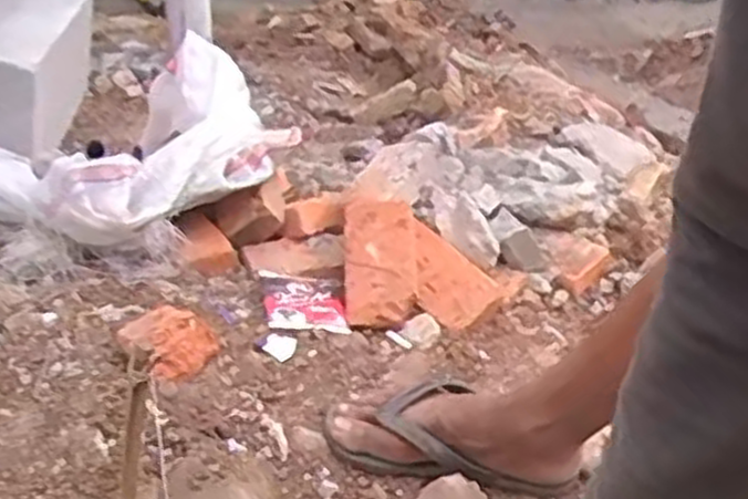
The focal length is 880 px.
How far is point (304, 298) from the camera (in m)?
0.988
